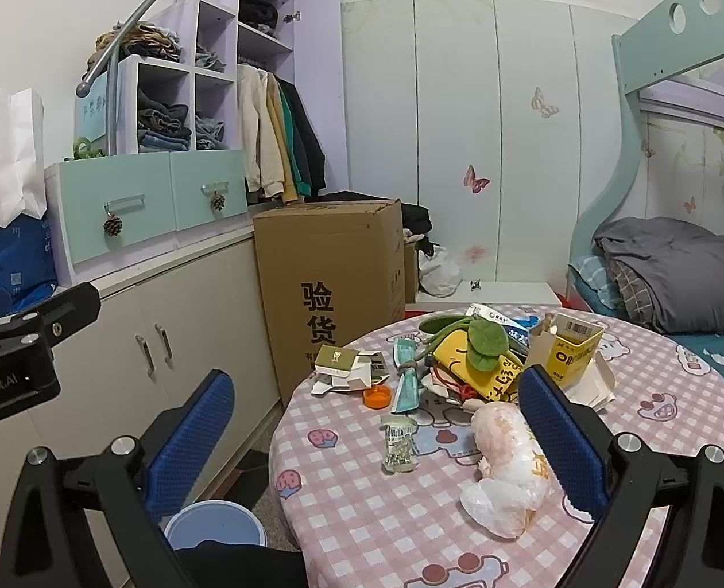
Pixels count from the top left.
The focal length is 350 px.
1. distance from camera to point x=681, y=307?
Roughly 80.2 cm from the viewpoint.
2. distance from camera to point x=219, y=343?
Roughly 101.8 cm from the viewpoint.
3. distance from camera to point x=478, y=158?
Roughly 147.7 cm from the viewpoint.
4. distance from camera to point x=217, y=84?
Roughly 106.3 cm from the viewpoint.
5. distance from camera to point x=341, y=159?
Roughly 159.4 cm from the viewpoint.
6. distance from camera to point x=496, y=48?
Roughly 126.0 cm from the viewpoint.
